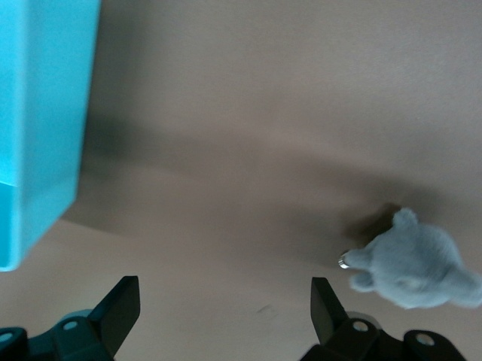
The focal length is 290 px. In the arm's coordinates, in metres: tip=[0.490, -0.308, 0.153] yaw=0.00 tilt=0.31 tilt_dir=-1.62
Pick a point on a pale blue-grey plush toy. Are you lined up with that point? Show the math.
Pale blue-grey plush toy: pixel (412, 265)
Where the gripper would land: (235, 183)
Error right in the image ≈ 0.175 m
Error up in the image ≈ -0.067 m
Image right, in the arm's axes = (cos(yaw), sin(yaw)) = (cos(0.00), sin(0.00)) = (1.000, 0.000)
Image up, in the arm's axes = (-sin(yaw), cos(yaw)) = (0.000, 1.000)
Move = error right × image right + error up × image up = 0.175 × (1.000, 0.000) + (-0.067) × (0.000, 1.000) = (0.175, -0.067) m
Goal = tip + move = (0.490, -0.308) + (0.175, -0.067) = (0.665, -0.375) m
Length of the move = √(0.175² + (-0.067)²) = 0.187 m
Lined up (within 0.02 m)? 0.187 ≥ 0.02, so no
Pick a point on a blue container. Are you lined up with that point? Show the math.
Blue container: pixel (47, 35)
Where the gripper would land: (235, 183)
Error right in the image ≈ -0.114 m
Error up in the image ≈ 0.139 m
Image right, in the arm's axes = (cos(yaw), sin(yaw)) = (cos(0.00), sin(0.00)) = (1.000, 0.000)
Image up, in the arm's axes = (-sin(yaw), cos(yaw)) = (0.000, 1.000)
Move = error right × image right + error up × image up = -0.114 × (1.000, 0.000) + 0.139 × (0.000, 1.000) = (-0.114, 0.139) m
Goal = tip + move = (0.490, -0.308) + (-0.114, 0.139) = (0.376, -0.169) m
Length of the move = √((-0.114)² + 0.139²) = 0.180 m
Lined up (within 0.02 m)? 0.180 ≥ 0.02, so no
